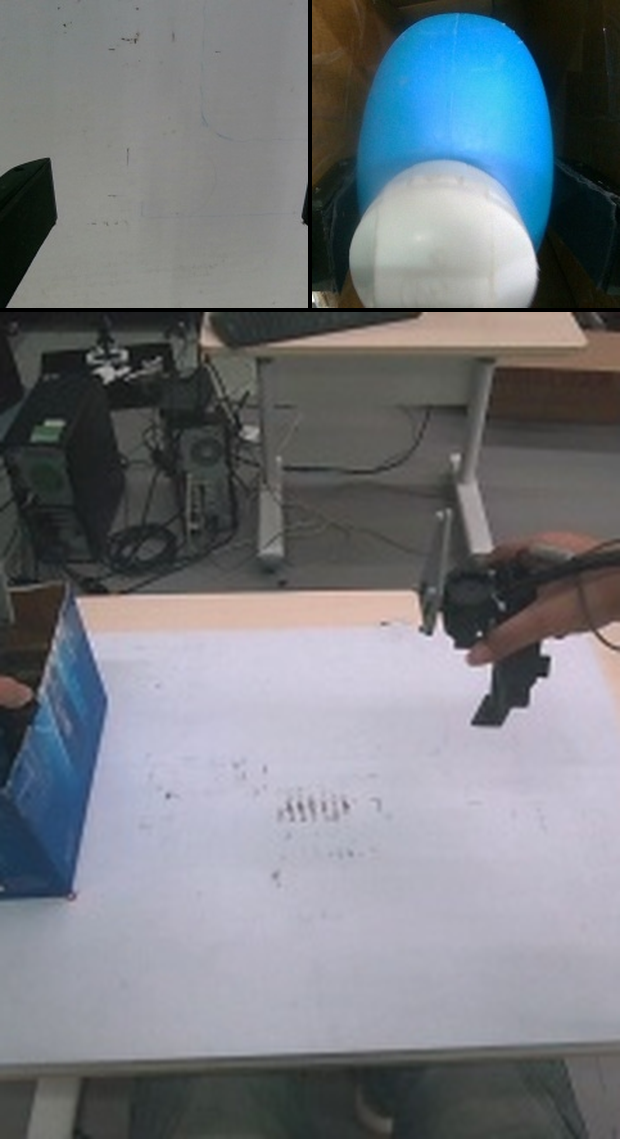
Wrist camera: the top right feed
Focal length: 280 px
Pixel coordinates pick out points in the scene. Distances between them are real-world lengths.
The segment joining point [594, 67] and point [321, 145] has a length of 9.5 centimeters.
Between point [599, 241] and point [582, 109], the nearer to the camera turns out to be point [599, 241].
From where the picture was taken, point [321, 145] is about 8.6 centimeters away.
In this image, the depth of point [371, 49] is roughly 13.4 centimeters.
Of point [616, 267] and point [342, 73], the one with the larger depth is point [342, 73].
